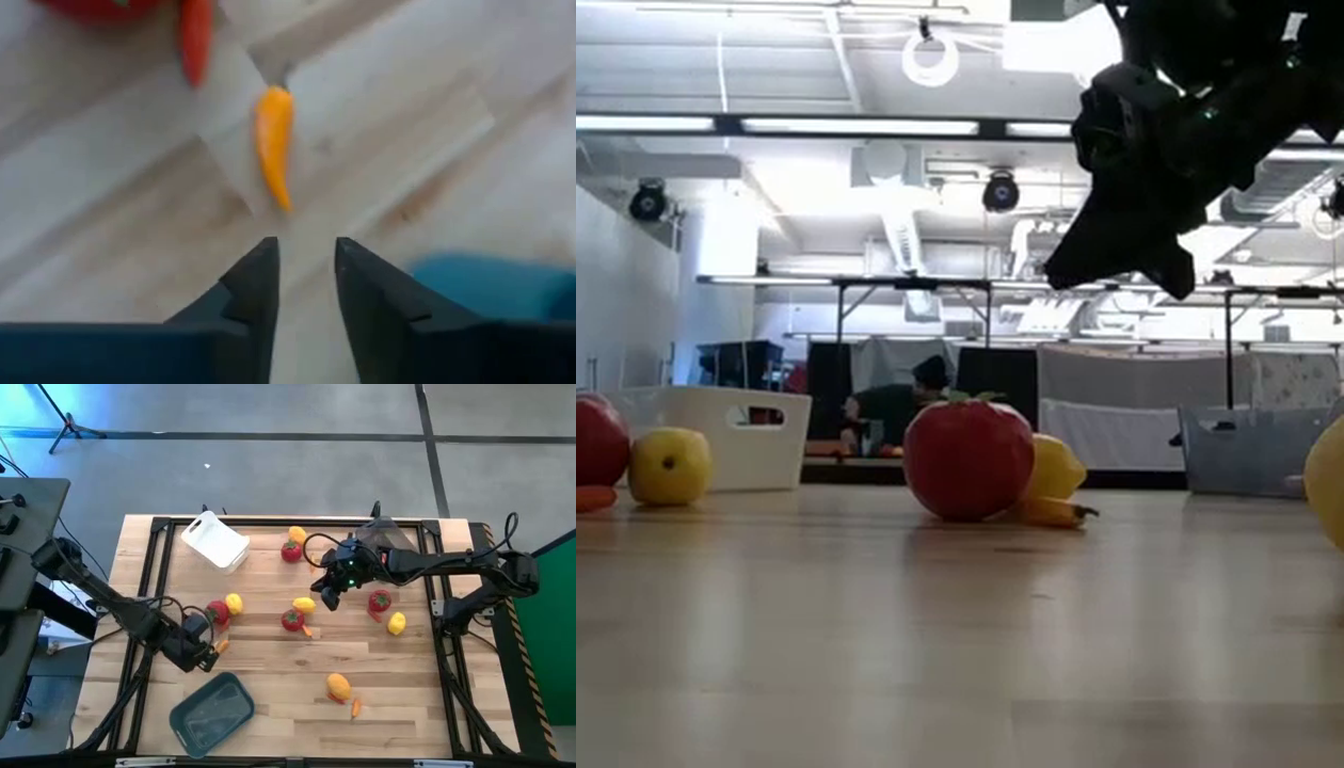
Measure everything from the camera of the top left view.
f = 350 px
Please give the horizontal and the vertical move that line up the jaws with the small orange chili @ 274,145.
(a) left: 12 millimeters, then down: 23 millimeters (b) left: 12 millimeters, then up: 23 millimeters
b

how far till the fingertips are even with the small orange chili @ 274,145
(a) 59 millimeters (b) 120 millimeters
a

